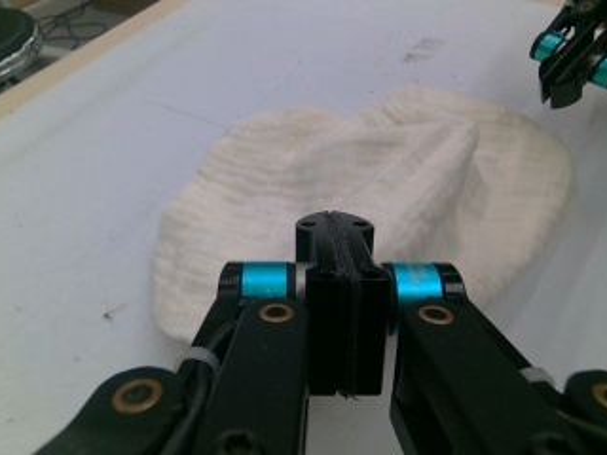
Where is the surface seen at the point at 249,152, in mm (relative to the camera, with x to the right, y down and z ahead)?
(-36, -50, 275)

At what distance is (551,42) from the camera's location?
9.36 inches

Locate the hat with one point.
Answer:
(418, 171)

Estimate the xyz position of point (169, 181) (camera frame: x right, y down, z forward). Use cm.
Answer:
(-10.0, -3.5, 30.3)

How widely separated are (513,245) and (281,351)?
0.674 feet

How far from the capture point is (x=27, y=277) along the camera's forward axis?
0.837ft

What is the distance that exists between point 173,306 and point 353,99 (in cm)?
23.2

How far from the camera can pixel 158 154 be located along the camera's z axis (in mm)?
323

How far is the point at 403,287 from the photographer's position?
0.083 m

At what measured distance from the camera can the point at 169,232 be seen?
0.244 m

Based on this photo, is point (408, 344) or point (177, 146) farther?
point (177, 146)

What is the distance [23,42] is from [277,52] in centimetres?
81.4

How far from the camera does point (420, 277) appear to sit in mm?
84

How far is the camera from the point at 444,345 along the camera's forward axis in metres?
0.065

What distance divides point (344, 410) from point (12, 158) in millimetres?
327

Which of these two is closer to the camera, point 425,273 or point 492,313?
point 425,273

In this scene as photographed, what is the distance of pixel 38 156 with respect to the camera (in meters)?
0.330
